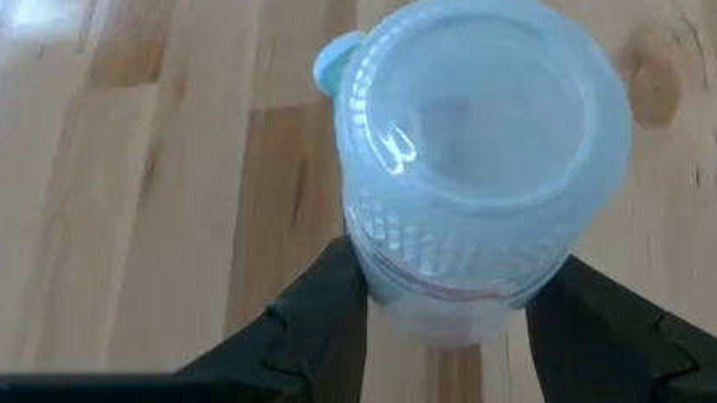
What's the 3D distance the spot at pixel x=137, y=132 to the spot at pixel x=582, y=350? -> Straight line: 21.1cm.
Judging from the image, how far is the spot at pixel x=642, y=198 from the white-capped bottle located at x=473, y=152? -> Roughly 13.5cm.
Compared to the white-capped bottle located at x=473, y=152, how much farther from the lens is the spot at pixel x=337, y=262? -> 2.9cm more distance.
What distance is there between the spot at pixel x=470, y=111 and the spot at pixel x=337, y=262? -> Approximately 3.9cm.
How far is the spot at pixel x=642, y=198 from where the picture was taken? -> Somewhere near 17.3cm.
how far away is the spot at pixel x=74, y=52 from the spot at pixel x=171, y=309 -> 14.0cm
